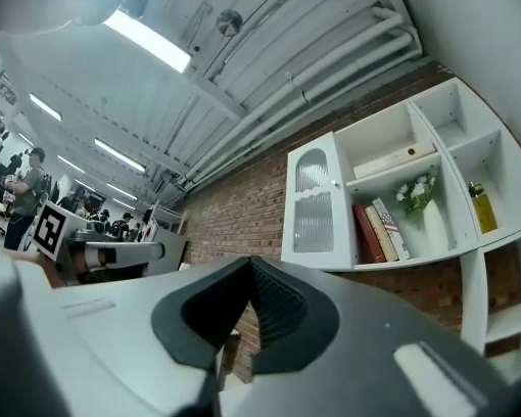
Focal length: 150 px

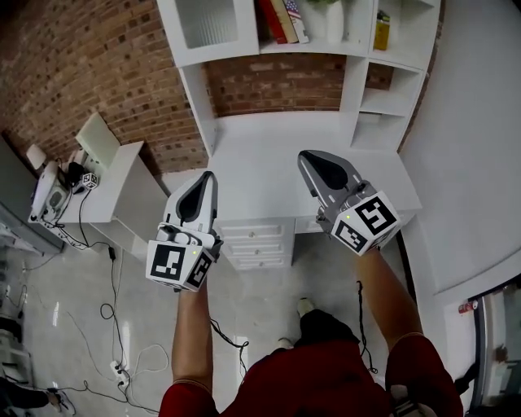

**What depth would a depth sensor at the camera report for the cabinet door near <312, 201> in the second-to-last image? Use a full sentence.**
The cabinet door near <312, 201> in the second-to-last image is at a depth of 682 millimeters.

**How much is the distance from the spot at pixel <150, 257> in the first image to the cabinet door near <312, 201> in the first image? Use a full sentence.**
As the crow flies, the spot at pixel <150, 257> in the first image to the cabinet door near <312, 201> in the first image is 635 millimeters.

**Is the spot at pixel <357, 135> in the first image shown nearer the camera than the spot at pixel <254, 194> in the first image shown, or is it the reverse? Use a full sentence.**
Between the spot at pixel <254, 194> in the first image shown and the spot at pixel <357, 135> in the first image shown, the nearer to the camera turns out to be the spot at pixel <357, 135> in the first image shown.

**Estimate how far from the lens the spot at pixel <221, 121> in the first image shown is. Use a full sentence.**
The camera sees the spot at pixel <221, 121> in the first image shown at a depth of 1843 millimeters.

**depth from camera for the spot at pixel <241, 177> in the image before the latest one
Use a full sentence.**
Seen from the camera, the spot at pixel <241, 177> in the image before the latest one lies at a depth of 1955 millimeters.

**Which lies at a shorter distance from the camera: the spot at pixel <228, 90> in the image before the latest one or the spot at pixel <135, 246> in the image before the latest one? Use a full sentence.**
Between the spot at pixel <228, 90> in the image before the latest one and the spot at pixel <135, 246> in the image before the latest one, the one closer to the camera is the spot at pixel <135, 246> in the image before the latest one.

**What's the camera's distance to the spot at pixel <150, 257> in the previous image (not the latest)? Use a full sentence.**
The camera sees the spot at pixel <150, 257> in the previous image (not the latest) at a depth of 183 millimeters.

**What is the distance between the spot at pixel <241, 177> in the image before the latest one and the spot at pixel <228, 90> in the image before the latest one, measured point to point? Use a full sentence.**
The segment joining the spot at pixel <241, 177> in the image before the latest one and the spot at pixel <228, 90> in the image before the latest one has a length of 1078 millimeters.

